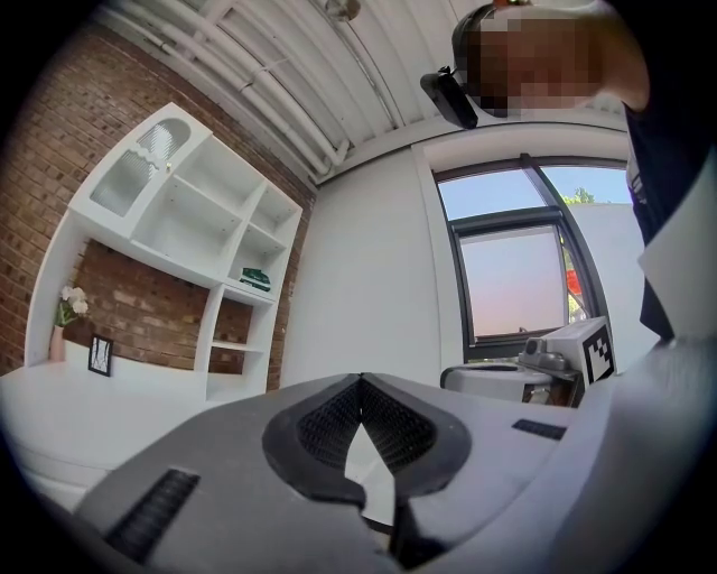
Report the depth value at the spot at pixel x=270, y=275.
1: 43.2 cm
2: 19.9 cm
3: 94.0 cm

3: 94.0 cm

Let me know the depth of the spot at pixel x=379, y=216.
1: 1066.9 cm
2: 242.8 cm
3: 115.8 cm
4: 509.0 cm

3: 115.8 cm

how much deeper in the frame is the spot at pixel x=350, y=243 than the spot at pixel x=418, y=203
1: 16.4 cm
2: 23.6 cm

1: 16.4 cm

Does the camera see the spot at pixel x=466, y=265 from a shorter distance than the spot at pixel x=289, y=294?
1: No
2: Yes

2: Yes

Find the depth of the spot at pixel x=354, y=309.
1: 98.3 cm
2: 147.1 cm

1: 98.3 cm

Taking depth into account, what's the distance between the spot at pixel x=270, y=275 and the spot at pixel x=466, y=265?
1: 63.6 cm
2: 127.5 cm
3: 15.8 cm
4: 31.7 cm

2: 127.5 cm

